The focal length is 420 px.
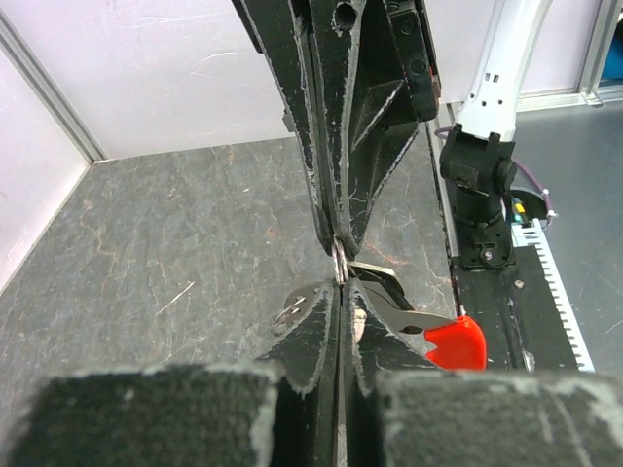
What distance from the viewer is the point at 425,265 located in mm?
563

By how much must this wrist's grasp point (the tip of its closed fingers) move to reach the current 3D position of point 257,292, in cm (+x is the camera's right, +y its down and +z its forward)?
(-8.5, 6.3, 44.8)

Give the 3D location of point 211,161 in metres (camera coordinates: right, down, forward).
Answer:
(-0.193, -0.140, 0.844)

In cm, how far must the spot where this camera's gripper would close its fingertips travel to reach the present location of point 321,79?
7.3

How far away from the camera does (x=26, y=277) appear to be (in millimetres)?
728

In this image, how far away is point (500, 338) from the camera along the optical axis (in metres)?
0.470

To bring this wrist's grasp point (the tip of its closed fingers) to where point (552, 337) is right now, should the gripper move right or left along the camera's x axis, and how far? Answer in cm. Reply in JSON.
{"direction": "right", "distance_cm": 26.2}

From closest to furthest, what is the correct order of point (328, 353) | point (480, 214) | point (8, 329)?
point (328, 353) < point (480, 214) < point (8, 329)

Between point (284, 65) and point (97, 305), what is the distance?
0.608 meters

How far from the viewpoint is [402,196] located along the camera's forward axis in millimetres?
663

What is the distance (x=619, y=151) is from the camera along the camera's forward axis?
0.622 meters

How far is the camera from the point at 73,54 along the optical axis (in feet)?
2.656

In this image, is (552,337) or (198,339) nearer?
(552,337)

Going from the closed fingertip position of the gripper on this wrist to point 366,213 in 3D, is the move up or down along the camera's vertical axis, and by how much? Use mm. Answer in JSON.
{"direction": "up", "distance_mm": 27}

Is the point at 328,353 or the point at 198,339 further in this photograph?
the point at 198,339

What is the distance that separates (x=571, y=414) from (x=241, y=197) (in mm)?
738

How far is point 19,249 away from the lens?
776 millimetres

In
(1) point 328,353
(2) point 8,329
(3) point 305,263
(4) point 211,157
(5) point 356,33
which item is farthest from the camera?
(4) point 211,157

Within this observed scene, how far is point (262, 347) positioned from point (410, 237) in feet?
0.837

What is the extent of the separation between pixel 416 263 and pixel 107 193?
0.614 m

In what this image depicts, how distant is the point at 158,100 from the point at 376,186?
805 millimetres

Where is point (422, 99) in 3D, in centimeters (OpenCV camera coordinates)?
(4.9, -5.9, 18.2)

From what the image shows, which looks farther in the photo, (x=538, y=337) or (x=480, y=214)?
(x=480, y=214)

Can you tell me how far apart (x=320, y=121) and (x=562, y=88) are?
2.617 ft

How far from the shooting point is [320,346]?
88 mm

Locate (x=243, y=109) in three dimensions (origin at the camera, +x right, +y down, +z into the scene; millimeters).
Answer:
(-133, -248, 856)

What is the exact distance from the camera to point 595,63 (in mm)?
698
